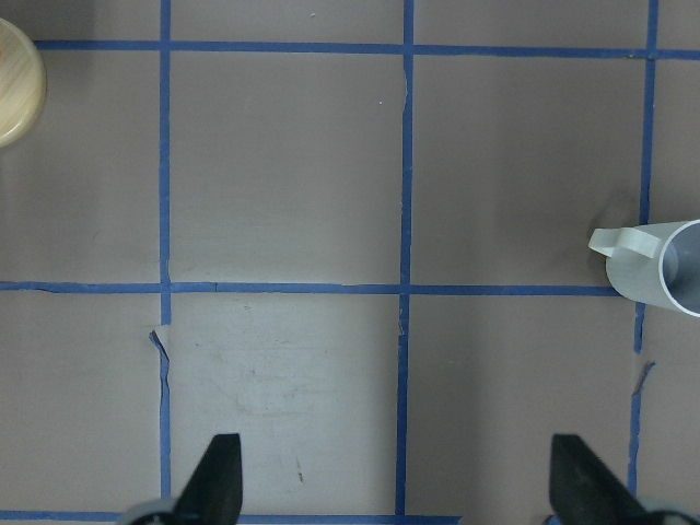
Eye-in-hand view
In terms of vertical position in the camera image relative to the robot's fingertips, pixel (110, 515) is further down.
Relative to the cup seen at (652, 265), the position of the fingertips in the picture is lower.
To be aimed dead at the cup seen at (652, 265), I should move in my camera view up.
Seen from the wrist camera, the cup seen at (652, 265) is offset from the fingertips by 236mm to the right.
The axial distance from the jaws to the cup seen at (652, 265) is 270mm.
